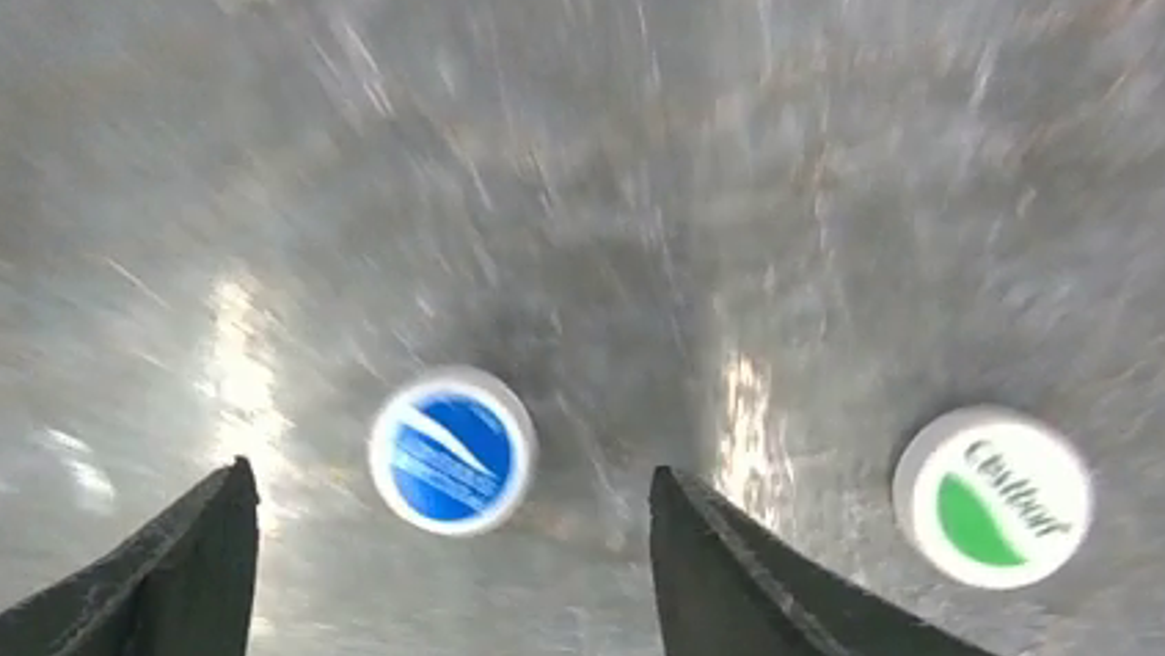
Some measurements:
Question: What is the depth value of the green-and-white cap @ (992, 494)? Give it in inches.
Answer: Roughly 7.7 in.

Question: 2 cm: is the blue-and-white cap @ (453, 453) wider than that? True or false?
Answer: true

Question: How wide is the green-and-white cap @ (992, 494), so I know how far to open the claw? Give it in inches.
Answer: That'd be about 1.3 in.

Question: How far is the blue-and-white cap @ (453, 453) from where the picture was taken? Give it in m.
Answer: Looks like 0.202 m.

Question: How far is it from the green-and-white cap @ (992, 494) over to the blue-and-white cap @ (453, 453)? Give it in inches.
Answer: Somewhere around 3.9 in.

